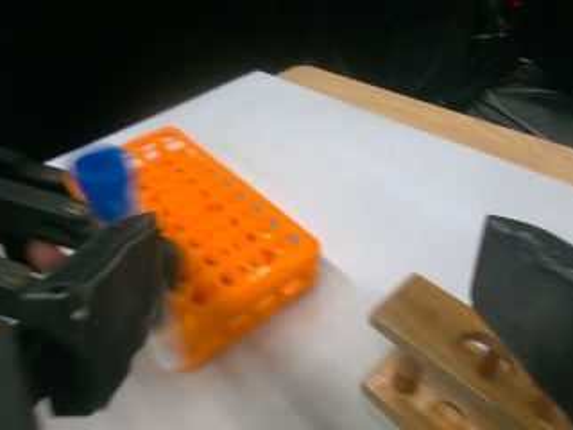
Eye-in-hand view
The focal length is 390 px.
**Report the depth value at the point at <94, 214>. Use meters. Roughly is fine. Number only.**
0.16

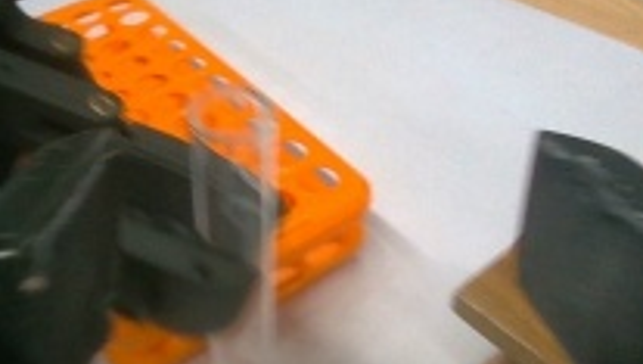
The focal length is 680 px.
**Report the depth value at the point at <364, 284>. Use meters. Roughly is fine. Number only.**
0.31

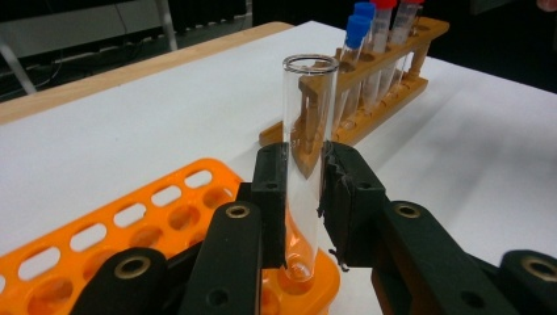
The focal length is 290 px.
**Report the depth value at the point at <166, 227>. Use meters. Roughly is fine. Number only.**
0.16

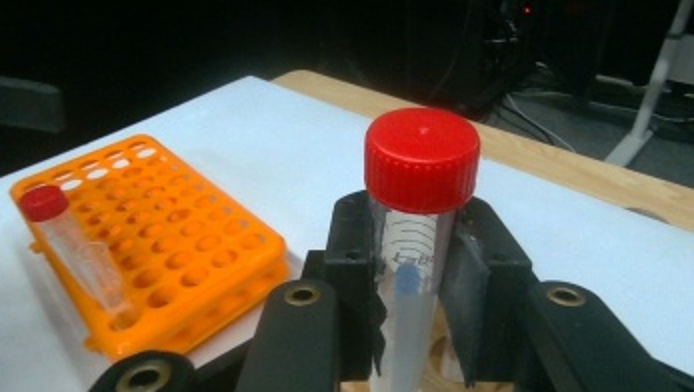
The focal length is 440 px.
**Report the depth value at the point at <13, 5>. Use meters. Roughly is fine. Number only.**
0.90

